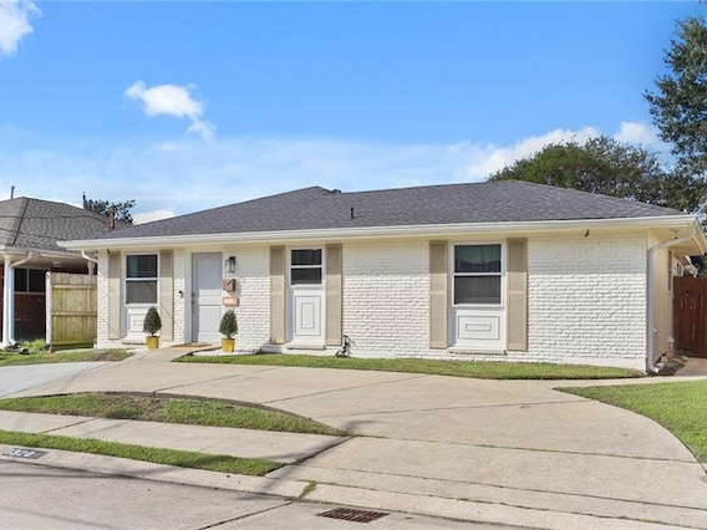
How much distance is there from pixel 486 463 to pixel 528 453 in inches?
21.4

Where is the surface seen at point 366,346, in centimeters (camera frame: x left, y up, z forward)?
(-28, -174, 1516)

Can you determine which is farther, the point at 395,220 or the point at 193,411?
the point at 395,220

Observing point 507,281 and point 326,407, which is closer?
point 326,407

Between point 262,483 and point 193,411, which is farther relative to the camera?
point 193,411

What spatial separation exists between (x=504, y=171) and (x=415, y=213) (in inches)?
1167

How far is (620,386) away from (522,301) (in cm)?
326

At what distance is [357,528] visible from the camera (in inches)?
199

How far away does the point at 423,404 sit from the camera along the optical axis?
30.8 ft

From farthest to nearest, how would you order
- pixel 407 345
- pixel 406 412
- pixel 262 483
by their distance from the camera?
pixel 407 345 → pixel 406 412 → pixel 262 483

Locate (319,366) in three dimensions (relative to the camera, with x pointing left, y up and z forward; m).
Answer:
(0.65, -1.91, 13.38)

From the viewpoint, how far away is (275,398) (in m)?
9.82

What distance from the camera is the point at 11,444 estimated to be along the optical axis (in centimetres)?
814

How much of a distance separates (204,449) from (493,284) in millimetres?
8180

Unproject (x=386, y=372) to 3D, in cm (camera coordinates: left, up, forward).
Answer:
(-59, -193, 1274)

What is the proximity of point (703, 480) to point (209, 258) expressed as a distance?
12.9 metres

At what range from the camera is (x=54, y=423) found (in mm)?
9136

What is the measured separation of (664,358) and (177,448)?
11.5 metres

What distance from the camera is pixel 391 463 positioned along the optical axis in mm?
6679

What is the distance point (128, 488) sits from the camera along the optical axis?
6.33 metres

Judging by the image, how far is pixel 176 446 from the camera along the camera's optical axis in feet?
25.3

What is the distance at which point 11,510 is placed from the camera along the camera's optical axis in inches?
218

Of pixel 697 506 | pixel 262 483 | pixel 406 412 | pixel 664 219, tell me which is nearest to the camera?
pixel 697 506
